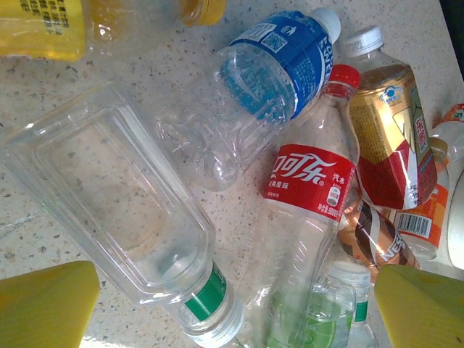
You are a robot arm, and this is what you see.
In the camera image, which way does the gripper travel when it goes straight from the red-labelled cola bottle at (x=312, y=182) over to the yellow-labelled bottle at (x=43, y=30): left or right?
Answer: left
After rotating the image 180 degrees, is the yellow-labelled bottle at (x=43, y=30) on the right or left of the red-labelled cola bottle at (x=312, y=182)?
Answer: right
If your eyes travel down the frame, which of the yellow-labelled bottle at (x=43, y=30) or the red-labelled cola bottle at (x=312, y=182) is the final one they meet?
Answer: the red-labelled cola bottle
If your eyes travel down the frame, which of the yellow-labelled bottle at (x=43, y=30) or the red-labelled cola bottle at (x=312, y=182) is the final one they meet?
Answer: the red-labelled cola bottle
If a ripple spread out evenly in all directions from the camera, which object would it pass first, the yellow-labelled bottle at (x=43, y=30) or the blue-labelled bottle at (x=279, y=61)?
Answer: the yellow-labelled bottle
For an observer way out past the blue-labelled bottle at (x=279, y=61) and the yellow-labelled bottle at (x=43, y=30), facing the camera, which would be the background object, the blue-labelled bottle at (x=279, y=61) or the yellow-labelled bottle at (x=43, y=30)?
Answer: the yellow-labelled bottle
